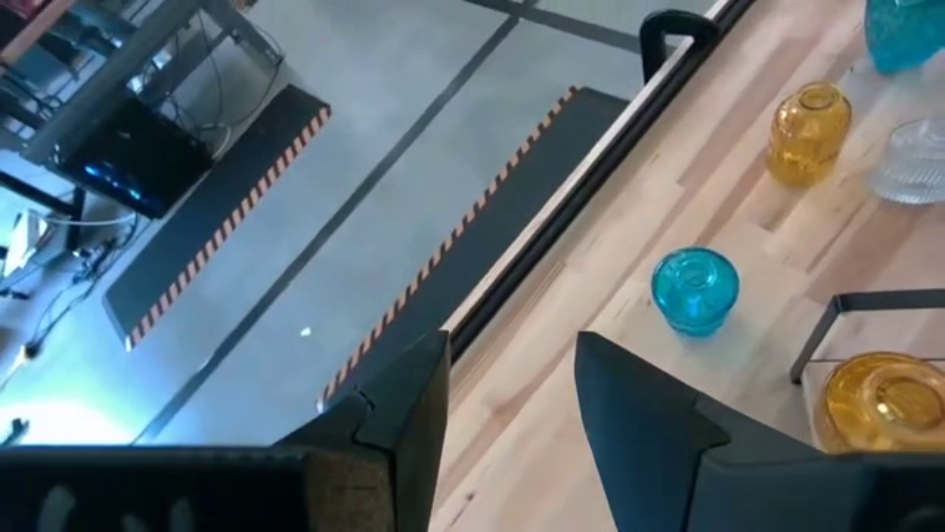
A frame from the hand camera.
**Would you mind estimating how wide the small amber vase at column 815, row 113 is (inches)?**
2.5 inches

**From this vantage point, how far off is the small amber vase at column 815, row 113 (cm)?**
The depth is 41.7 centimeters.

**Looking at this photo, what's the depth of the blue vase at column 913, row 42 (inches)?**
The depth is 18.1 inches.

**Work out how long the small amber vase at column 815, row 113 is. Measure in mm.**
Maybe 102 millimeters.

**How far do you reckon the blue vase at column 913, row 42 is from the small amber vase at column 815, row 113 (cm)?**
Best guess: 15.5 centimeters.

